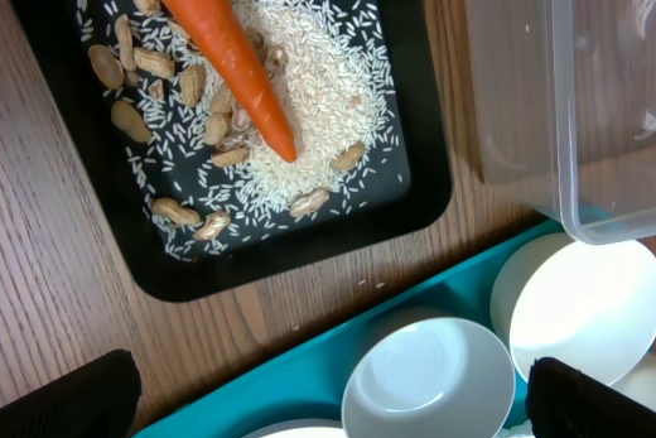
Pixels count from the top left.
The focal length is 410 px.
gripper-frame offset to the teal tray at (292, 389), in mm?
The gripper should go 30 mm left, 165 mm down and 146 mm forward.
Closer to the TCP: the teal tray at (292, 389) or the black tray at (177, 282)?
Nearer: the black tray
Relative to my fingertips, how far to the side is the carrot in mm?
About 62 mm left, I think.
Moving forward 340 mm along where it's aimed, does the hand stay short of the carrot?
nope
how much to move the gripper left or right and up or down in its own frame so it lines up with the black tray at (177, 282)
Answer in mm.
Move 93 mm left and 63 mm down.
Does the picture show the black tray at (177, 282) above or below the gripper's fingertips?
In the picture, the black tray at (177, 282) is above the gripper's fingertips.
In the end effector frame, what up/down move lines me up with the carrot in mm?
Looks like 77 mm up.
